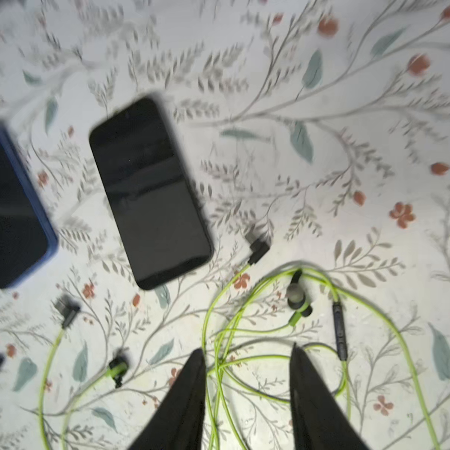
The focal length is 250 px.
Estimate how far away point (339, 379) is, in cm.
18.0
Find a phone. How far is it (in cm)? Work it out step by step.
Pixel: (153, 203)
Edge pixels: (119, 112), (178, 276)
Size in the image = sqrt((178 - 119)^2 + (276 - 112)^2) = 174 px
Real size ≈ 14.4 cm
Distance from the camera = focal length * real size / size in the image = 250 * 14.4 / 174 = 20.7 cm
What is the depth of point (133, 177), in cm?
21.7
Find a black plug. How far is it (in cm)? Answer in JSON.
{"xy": [66, 305], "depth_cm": 22.3}
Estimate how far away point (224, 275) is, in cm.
20.4
